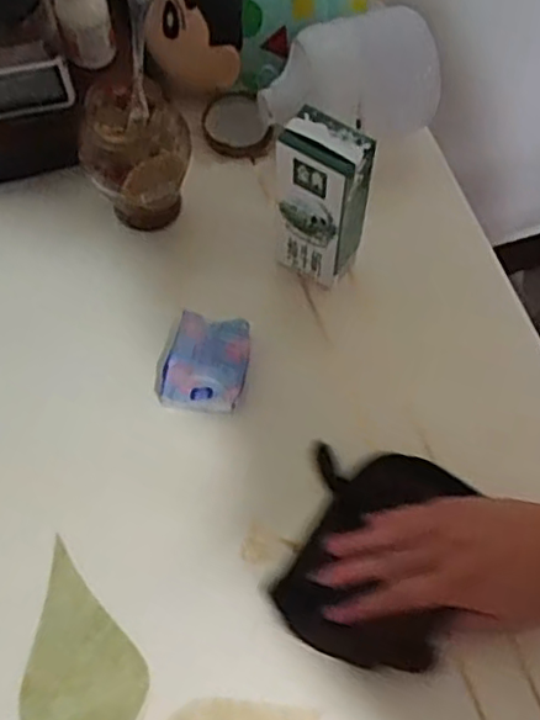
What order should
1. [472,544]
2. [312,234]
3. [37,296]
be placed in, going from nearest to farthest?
1. [472,544]
2. [312,234]
3. [37,296]

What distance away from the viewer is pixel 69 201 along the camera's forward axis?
65.8 cm

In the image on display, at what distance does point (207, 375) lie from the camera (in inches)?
21.98

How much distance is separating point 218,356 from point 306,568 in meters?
0.166

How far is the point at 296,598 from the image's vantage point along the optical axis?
1.612 ft

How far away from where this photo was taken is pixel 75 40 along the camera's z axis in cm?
66.0

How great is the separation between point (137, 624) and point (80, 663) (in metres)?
0.042

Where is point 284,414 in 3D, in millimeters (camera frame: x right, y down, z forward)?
(11, 42, 573)

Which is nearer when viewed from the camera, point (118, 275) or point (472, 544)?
point (472, 544)

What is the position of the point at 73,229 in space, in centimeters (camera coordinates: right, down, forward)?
(-16.2, -10.6, 65.3)

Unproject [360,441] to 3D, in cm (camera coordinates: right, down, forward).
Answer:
(6.7, 6.1, 56.0)

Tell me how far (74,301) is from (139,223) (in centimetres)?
8.2

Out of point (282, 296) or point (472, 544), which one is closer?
point (472, 544)

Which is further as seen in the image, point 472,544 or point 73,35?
point 73,35

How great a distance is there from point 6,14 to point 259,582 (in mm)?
448

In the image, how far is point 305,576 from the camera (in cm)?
50.0

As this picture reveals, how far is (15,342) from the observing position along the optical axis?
0.616 m

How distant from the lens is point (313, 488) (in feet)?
1.753

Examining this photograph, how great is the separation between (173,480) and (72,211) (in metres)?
0.255

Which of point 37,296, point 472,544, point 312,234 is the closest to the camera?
point 472,544

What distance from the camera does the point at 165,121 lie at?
0.567m

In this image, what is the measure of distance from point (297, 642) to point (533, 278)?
1.149m

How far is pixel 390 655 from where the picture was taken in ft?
1.535
